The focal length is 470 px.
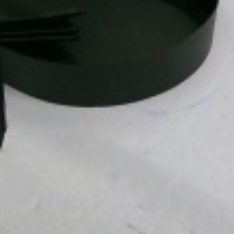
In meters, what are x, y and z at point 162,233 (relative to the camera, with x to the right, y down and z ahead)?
(0.019, 0.049, 0.204)

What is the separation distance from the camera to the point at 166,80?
0.861 feet

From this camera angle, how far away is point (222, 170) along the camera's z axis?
0.748ft

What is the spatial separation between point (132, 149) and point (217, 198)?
0.049 meters

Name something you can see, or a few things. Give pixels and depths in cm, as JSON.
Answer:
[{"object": "black tray", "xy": [185, 54], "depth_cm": 26.0}]

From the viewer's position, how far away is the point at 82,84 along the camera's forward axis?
25.0 centimetres

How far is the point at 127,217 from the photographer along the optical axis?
21.0cm

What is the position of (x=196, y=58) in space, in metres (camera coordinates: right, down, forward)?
(0.046, -0.034, 0.272)

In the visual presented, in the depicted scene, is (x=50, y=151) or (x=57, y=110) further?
(x=57, y=110)

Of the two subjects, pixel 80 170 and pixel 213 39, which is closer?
pixel 80 170

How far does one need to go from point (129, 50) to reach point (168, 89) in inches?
1.78

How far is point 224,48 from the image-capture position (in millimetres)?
298

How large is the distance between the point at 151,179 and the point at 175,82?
0.067 metres

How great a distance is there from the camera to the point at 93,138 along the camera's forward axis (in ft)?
0.802

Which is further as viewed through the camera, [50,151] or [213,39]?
[213,39]

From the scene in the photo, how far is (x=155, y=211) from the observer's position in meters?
0.212

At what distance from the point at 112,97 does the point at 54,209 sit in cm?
7.3

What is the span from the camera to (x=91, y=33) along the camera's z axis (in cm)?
31.3
